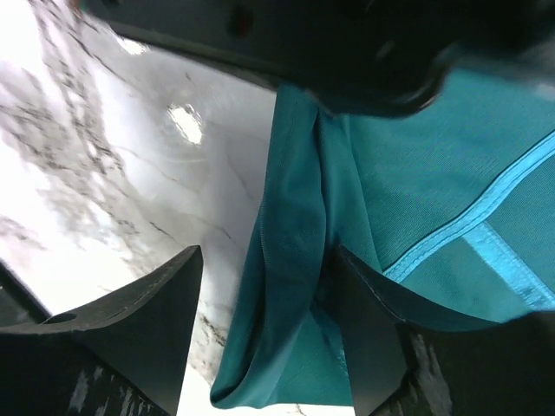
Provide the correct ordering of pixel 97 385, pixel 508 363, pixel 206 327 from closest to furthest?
pixel 508 363
pixel 97 385
pixel 206 327

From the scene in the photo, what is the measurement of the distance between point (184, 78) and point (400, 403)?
0.425ft

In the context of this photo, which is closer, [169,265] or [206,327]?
[169,265]

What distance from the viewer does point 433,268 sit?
161mm

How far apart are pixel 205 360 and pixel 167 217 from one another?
82 mm

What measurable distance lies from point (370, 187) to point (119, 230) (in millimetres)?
115

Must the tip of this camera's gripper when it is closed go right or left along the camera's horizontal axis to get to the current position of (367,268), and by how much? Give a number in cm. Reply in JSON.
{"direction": "right", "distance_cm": 3.6}

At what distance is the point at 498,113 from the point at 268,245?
4.21 inches

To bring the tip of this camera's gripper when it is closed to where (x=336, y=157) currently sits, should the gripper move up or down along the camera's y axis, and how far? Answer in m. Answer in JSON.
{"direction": "up", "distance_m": 0.040}

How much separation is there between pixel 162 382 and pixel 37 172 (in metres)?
0.109

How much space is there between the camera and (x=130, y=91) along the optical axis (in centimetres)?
13.6

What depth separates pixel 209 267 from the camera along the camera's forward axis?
0.533 ft

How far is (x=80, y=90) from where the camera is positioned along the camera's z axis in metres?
0.136

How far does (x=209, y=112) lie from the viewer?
139 millimetres

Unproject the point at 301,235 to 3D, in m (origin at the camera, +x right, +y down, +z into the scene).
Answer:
(0.008, 0.010, 0.132)

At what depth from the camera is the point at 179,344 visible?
11.6 cm

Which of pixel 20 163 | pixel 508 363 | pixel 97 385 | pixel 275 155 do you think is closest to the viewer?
pixel 508 363

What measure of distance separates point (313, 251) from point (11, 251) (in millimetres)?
143

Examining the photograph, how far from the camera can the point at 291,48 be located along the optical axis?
0.044 m

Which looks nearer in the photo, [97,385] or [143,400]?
[97,385]

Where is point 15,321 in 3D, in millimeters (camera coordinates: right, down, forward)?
(-135, 57, 172)

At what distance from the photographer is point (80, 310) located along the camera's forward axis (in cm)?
8.3

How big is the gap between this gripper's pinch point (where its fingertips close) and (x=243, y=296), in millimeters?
21

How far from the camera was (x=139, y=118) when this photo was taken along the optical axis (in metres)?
0.140

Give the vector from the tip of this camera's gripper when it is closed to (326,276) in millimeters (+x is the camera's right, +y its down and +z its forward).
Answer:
(27, 9, 1)

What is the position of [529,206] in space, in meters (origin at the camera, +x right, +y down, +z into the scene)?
(0.112, -0.001, 0.150)
